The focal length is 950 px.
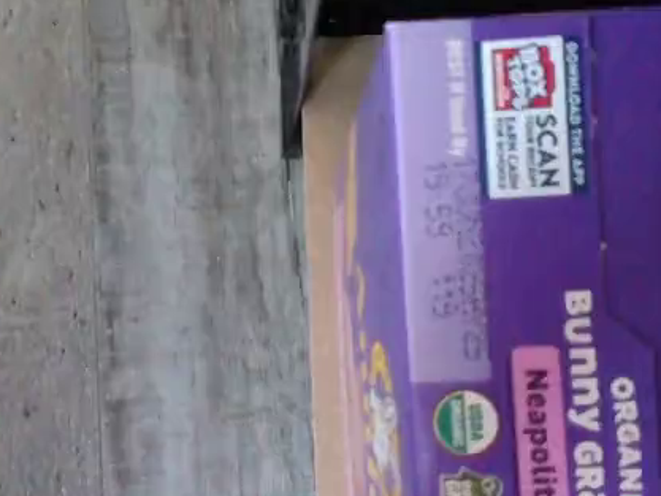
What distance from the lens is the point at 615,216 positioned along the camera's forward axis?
0.150 metres

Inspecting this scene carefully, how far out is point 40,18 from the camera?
0.420 meters

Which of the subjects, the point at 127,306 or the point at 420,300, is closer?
the point at 420,300

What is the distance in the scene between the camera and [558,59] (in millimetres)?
151

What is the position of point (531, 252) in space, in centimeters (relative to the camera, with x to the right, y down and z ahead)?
(3.1, 0.1, 14.9)

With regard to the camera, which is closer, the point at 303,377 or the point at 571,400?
the point at 571,400

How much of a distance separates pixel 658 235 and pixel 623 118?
0.019 m

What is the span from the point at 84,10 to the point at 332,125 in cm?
14.3

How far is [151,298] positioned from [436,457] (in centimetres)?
28.4

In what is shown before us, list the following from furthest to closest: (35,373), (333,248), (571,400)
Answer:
1. (35,373)
2. (333,248)
3. (571,400)

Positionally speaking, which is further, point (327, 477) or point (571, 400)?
point (327, 477)

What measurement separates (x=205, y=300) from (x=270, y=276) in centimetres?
3.1

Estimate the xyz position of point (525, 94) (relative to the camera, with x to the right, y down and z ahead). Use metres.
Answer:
(0.030, -0.024, 0.150)

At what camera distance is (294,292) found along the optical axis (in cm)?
42.1

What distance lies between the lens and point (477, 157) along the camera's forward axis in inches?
5.89

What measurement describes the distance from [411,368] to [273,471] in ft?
0.912

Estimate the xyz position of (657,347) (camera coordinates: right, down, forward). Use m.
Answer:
(0.049, 0.015, 0.148)

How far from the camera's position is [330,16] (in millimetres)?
340

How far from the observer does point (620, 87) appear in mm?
151

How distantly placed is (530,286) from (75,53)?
12.65 inches

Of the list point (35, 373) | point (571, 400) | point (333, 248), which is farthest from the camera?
point (35, 373)

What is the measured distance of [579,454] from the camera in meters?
0.146

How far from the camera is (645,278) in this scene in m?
0.149
